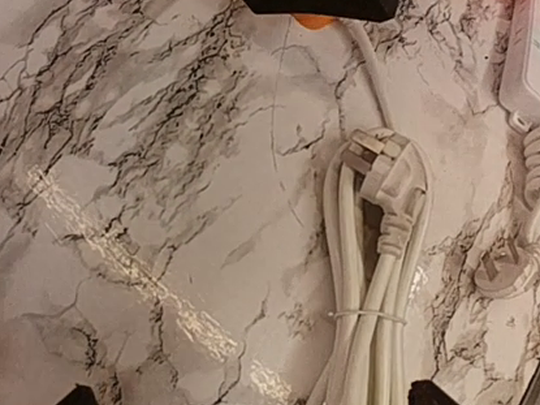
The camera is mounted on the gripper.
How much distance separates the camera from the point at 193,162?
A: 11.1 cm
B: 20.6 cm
B
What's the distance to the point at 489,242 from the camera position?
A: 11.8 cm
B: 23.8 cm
B
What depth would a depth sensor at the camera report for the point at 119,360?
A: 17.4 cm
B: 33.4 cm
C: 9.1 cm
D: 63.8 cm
A
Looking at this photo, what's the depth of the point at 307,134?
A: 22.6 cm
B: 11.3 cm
A
